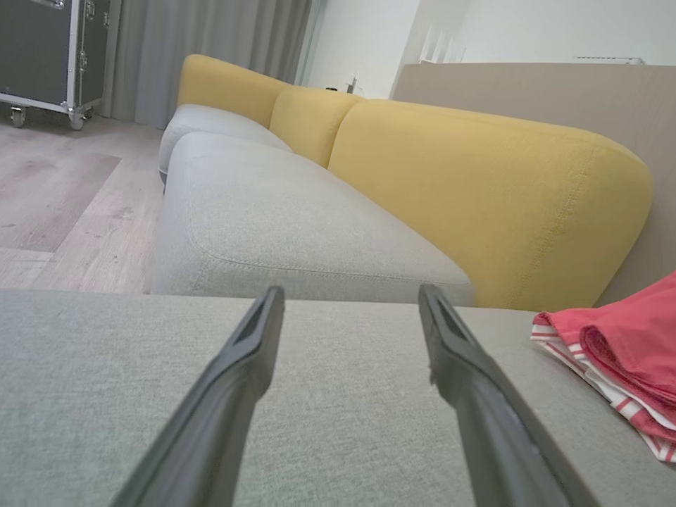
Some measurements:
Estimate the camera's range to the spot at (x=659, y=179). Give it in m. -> Approximately 0.705 m
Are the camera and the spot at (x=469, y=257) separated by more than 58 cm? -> Yes
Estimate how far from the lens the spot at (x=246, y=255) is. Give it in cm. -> Approximately 46.8 cm
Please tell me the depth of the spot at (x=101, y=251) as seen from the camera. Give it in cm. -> Approximately 97.9 cm
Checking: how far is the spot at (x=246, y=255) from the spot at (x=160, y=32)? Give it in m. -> Approximately 3.089 m
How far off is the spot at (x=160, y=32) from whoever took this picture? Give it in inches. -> Approximately 106.8 in
